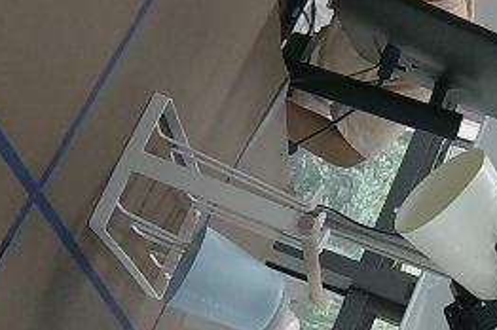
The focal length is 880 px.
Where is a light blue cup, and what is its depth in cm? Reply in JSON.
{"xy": [222, 285], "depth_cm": 72.7}
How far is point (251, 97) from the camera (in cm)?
104.1
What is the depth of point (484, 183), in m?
0.607
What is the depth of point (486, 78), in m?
1.164
